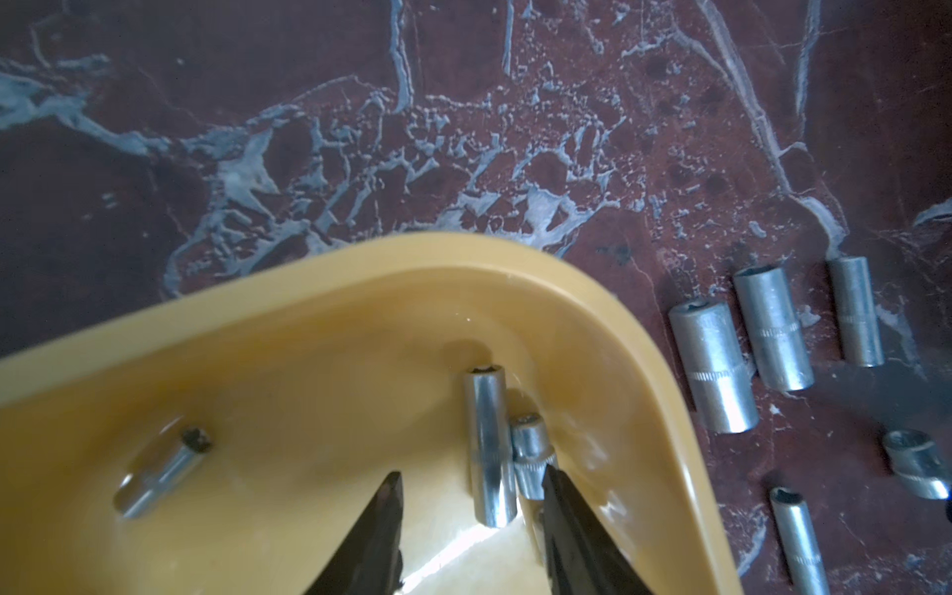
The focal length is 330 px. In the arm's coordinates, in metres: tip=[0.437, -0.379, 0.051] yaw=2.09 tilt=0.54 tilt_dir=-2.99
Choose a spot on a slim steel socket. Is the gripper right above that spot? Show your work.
Slim steel socket: pixel (485, 438)
Going straight down, the gripper lands at: (463, 455)
Error right in the image ≈ 0.007 m
Error up in the image ≈ 0.008 m
Image right, in the arm's axes = (cos(yaw), sin(yaw)) = (cos(2.09), sin(2.09)) = (-0.496, 0.868)
Image up, in the arm's axes = (-sin(yaw), cos(yaw)) = (-0.868, -0.496)
Move = error right * image right + error up * image up = 0.007 * (-0.496, 0.868) + 0.008 * (-0.868, -0.496) = (-0.010, 0.002) m
New position = tip + move = (0.437, -0.379) + (-0.010, 0.002) = (0.427, -0.377) m
Length of the move = sqrt((-0.010)^2 + 0.002^2) = 0.010 m
Lined up (within 0.02 m)? 0.010 < 0.02, so yes
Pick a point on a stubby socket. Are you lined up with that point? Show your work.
Stubby socket: pixel (531, 444)
Going straight down, the gripper lands at: (463, 455)
Error right in the image ≈ 0.022 m
Error up in the image ≈ 0.005 m
Image right, in the arm's axes = (cos(yaw), sin(yaw)) = (cos(2.09), sin(2.09)) = (-0.496, 0.868)
Image up, in the arm's axes = (-sin(yaw), cos(yaw)) = (-0.868, -0.496)
Move = error right * image right + error up * image up = 0.022 * (-0.496, 0.868) + 0.005 * (-0.868, -0.496) = (-0.015, 0.017) m
New position = tip + move = (0.437, -0.379) + (-0.015, 0.017) = (0.422, -0.362) m
Length of the move = sqrt((-0.015)^2 + 0.017^2) = 0.023 m
Lined up (within 0.02 m)? 0.023 >= 0.02, so no
